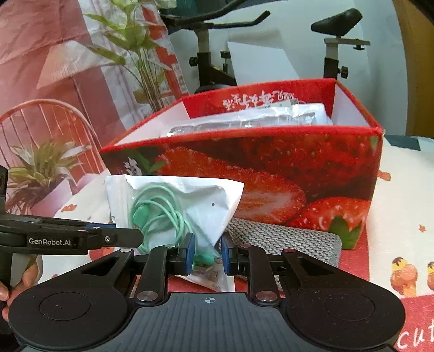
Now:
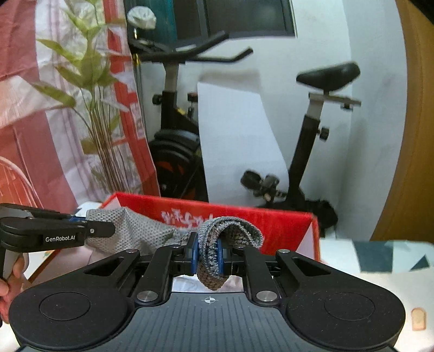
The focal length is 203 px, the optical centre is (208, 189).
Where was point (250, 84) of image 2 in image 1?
[274, 42]
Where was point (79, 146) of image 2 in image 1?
[132, 96]
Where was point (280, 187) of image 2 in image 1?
hidden
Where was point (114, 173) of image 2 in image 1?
hidden
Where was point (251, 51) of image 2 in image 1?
[268, 13]
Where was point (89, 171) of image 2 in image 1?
[142, 117]
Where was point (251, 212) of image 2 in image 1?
[291, 82]
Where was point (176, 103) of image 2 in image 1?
[211, 62]
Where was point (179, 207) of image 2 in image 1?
[237, 91]
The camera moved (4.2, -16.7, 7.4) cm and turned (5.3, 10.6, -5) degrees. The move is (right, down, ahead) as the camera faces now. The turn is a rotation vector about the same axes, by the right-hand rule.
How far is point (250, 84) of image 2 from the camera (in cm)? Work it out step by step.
Same point in image 1: (274, 42)
Lens distortion: too large to triangulate
Depth ≈ 88.5 cm
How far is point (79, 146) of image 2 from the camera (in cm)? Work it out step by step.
Same point in image 1: (132, 96)
Lens distortion: too large to triangulate
Depth ≈ 52.2 cm
